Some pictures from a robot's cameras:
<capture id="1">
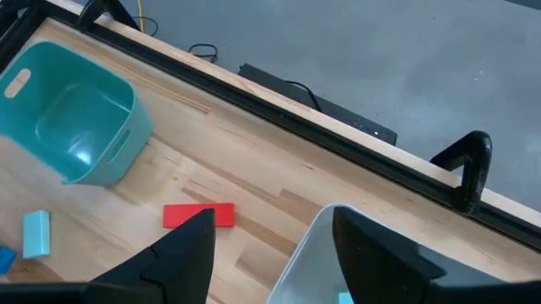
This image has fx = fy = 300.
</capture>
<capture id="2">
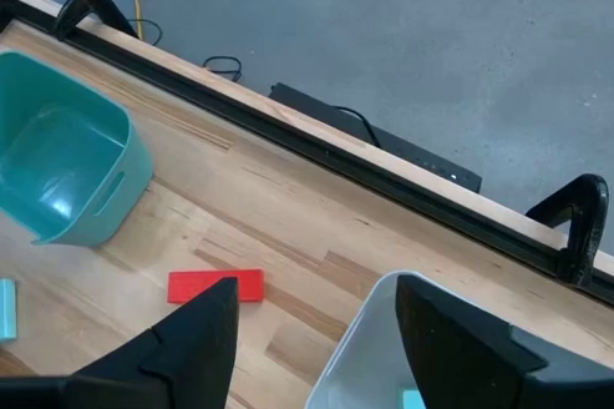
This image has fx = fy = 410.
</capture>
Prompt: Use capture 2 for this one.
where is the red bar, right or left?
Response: left

